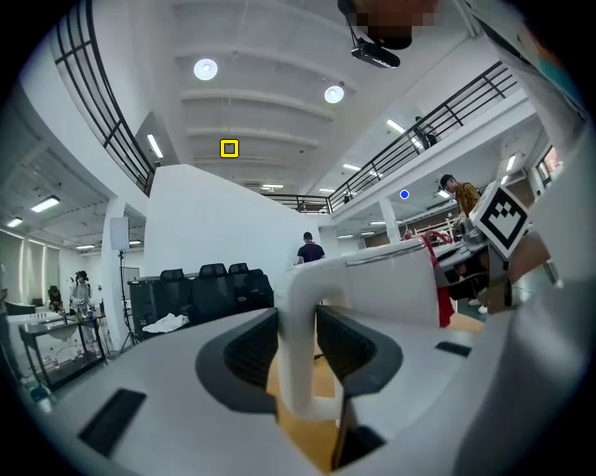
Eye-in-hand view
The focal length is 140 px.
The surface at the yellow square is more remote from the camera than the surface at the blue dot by 178 cm.
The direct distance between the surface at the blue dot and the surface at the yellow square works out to 710 cm.
